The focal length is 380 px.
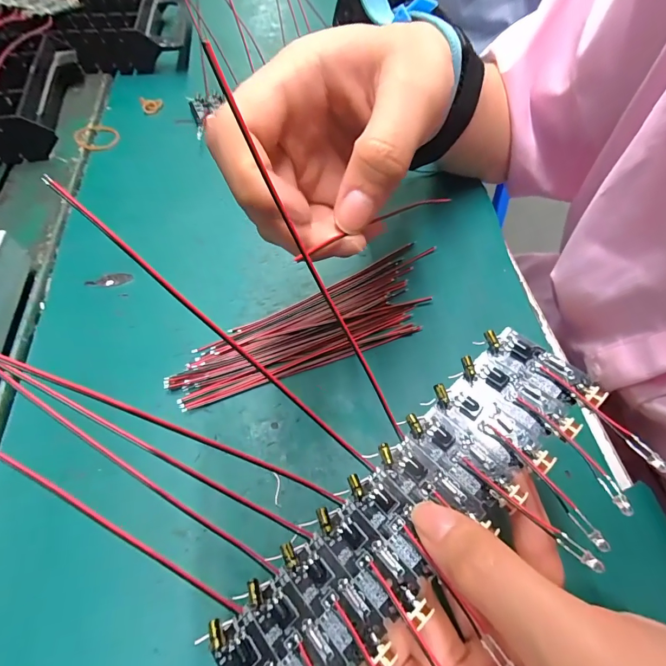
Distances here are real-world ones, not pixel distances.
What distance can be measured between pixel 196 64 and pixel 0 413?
1.221ft

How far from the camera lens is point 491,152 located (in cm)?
27.9

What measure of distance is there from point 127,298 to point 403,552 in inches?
8.18

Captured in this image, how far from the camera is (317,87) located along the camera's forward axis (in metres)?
0.132

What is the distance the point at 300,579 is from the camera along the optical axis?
0.418 ft

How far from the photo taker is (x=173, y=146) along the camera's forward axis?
12.68 inches

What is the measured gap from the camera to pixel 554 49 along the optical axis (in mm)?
237

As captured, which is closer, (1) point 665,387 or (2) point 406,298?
(1) point 665,387

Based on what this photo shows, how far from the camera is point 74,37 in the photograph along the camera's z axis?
0.346 metres

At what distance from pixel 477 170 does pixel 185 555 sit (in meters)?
0.308

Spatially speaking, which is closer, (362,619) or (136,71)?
(362,619)

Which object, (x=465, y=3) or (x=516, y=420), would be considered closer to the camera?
(x=516, y=420)

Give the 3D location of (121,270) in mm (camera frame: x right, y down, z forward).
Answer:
(-132, -39, 246)

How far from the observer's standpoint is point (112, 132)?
12.92 inches

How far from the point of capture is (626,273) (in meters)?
0.195

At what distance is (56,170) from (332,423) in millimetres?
282

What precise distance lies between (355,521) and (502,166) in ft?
0.895

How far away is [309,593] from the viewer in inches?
4.90

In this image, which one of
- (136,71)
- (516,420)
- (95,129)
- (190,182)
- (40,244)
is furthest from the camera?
(136,71)

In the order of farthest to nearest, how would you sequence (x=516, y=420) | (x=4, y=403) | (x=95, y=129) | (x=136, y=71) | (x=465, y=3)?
(x=465, y=3)
(x=136, y=71)
(x=95, y=129)
(x=4, y=403)
(x=516, y=420)

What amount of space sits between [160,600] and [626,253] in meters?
0.276

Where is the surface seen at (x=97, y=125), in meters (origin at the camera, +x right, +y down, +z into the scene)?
(-0.195, -0.172, 0.330)

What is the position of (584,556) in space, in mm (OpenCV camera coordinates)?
(73, 65, 107)
